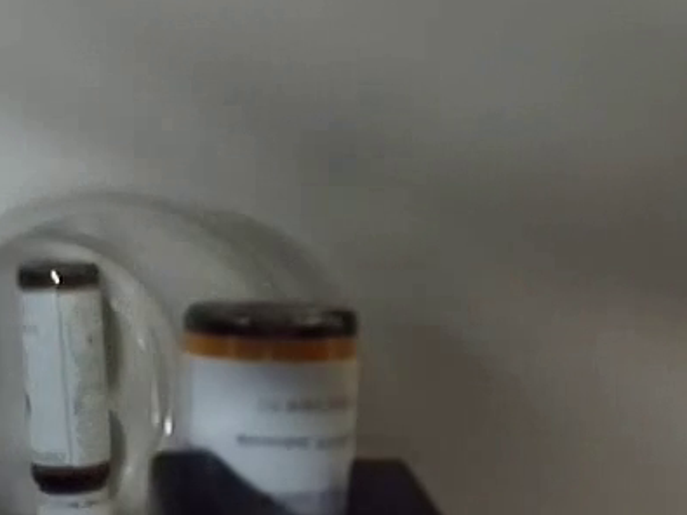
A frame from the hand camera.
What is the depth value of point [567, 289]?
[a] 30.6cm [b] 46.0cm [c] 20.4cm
b

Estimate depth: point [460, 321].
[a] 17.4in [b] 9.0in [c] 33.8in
a

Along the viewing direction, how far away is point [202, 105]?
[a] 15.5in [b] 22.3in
a

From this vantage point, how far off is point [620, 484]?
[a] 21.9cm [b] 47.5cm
b

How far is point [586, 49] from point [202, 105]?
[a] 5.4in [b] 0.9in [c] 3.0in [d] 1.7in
a

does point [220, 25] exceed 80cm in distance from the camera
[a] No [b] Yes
a

